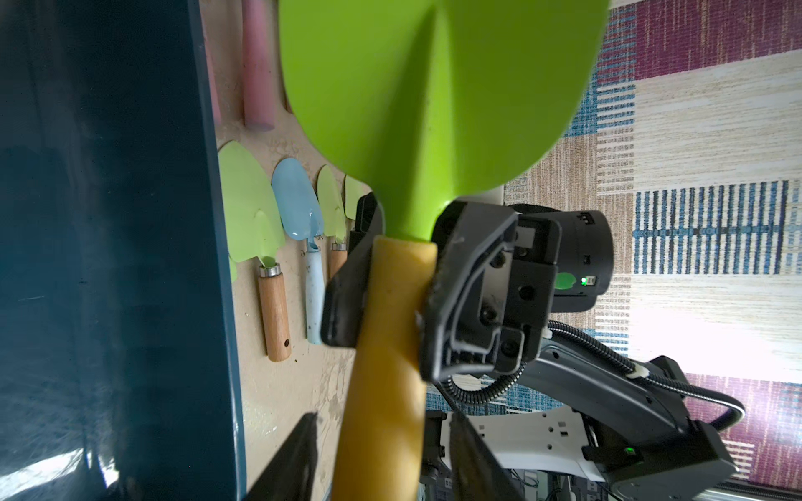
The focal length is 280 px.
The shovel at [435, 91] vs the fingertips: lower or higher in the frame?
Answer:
higher
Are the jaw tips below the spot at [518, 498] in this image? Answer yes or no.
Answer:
no
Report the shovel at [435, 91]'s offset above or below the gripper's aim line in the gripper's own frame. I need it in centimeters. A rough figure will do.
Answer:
9 up
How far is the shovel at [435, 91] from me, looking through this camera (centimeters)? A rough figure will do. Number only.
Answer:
7
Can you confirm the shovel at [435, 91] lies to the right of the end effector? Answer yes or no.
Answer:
yes
